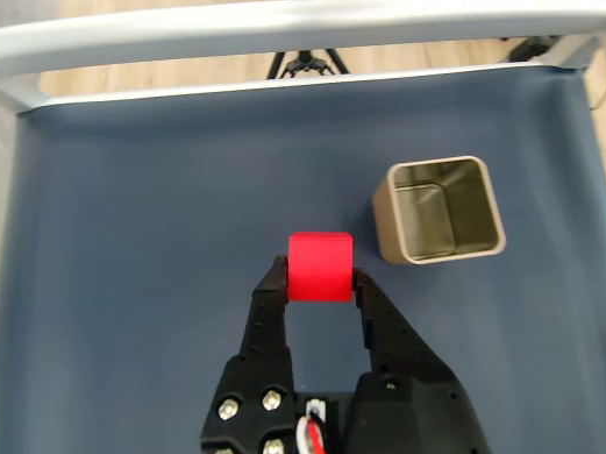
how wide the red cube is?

about 0.032 meters

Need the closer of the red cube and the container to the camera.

the red cube

